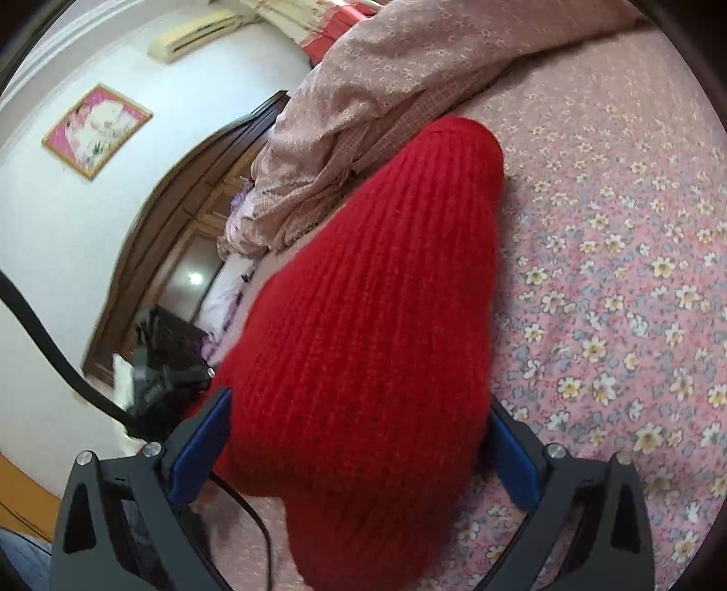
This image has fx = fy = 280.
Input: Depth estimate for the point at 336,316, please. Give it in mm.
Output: 89 mm
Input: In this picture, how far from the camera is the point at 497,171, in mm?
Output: 129 mm
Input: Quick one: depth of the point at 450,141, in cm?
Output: 12.7 cm
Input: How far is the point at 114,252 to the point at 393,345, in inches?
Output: 60.6 in
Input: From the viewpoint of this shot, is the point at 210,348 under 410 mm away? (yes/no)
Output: no
